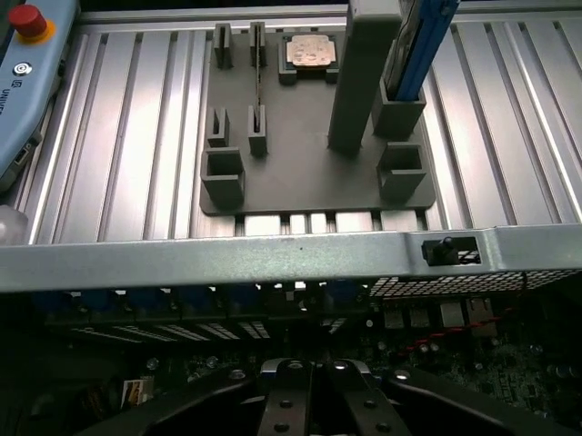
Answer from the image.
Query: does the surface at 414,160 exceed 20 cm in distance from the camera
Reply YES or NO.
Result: YES.
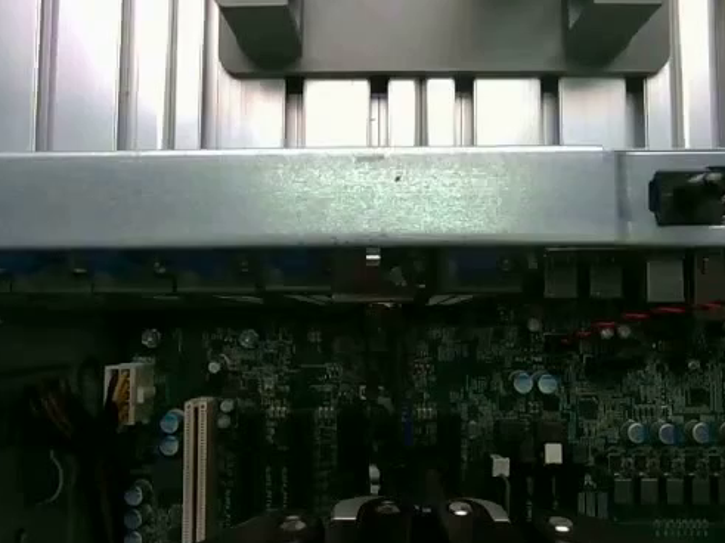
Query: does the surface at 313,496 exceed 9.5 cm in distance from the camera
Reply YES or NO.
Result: YES.
